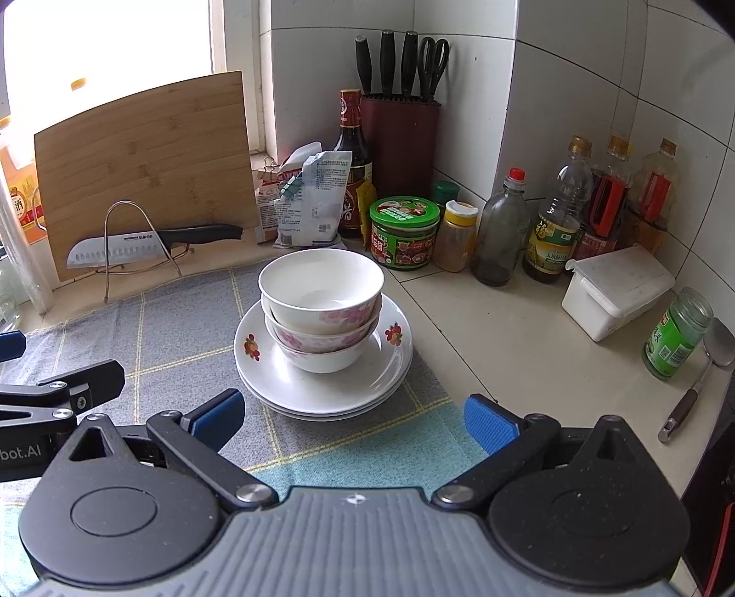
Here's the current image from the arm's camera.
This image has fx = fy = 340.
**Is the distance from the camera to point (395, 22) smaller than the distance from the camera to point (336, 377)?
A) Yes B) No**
B

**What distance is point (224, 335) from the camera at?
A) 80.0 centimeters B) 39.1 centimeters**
B

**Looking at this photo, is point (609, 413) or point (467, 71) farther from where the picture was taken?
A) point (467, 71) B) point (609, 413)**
A

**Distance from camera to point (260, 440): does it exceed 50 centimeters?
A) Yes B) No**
B

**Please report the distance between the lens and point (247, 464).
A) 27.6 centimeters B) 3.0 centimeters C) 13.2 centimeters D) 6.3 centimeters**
A

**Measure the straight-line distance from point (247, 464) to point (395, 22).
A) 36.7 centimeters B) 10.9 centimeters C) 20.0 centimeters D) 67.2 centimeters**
D

